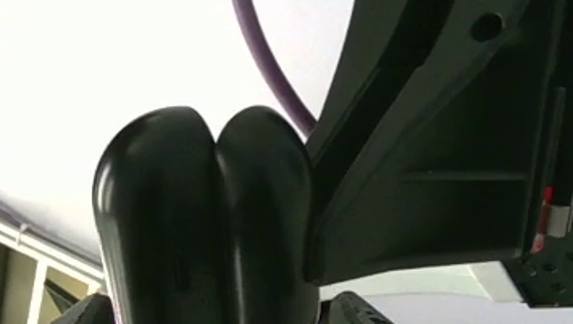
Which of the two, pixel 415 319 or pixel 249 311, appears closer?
pixel 249 311

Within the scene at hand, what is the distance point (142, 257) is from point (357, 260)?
0.05 m

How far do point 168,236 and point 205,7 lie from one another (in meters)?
0.69

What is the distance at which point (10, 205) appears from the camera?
0.99 m

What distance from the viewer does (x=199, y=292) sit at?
14.3 centimetres

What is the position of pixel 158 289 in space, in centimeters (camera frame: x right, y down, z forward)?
(-2.6, 2.6, 14.1)

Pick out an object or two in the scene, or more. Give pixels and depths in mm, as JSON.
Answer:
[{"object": "rounded case", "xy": [212, 237], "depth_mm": 145}]

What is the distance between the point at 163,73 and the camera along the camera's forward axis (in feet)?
2.79

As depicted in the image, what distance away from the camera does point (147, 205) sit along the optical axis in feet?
0.45

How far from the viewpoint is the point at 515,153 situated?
7.71 inches

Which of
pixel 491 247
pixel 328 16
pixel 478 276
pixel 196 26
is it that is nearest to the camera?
pixel 491 247

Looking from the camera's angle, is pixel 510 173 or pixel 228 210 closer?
pixel 228 210

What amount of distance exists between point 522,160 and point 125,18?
2.334 ft

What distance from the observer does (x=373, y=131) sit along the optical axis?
0.19 meters

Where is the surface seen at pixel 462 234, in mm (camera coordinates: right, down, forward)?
(46, 20, 190)

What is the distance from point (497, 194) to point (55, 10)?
77.5 centimetres

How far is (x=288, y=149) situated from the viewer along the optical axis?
0.500 feet

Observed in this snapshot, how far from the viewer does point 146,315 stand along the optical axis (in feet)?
0.46
